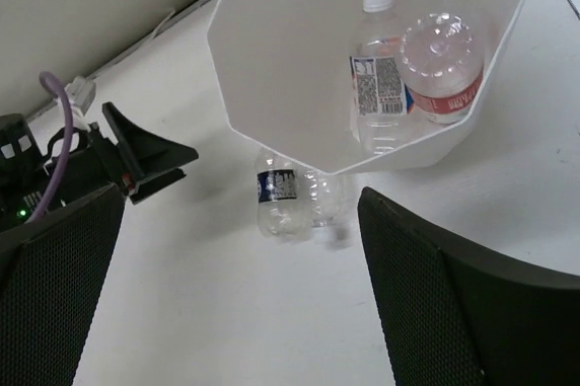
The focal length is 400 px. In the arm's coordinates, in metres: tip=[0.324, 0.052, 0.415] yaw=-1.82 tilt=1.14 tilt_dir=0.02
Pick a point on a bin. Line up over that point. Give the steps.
Bin: at (286, 32)
Spot straight below the gripper: (414, 213)
Offset right in the picture: about -0.073 m
Offset up in the picture: about 0.168 m
Picture right, in the arm's axes = (cos(yaw), sin(yaw)) = (cos(-1.82), sin(-1.82)) = (-0.247, -0.969)
Picture up, in the arm's axes = (-sin(yaw), cos(yaw)) = (0.969, -0.247)
Move = offset right * picture right + offset up * picture up = -0.073 * (-0.247, -0.969) + 0.168 * (0.969, -0.247) = (0.181, 0.029) m
New position = tip + move = (0.324, 0.052) + (0.181, 0.029) = (0.505, 0.081) m
Distance to move = sqrt(0.181^2 + 0.029^2) = 0.183 m
Lined up to begin with (within 0.02 m)? 0.183 >= 0.02, so no
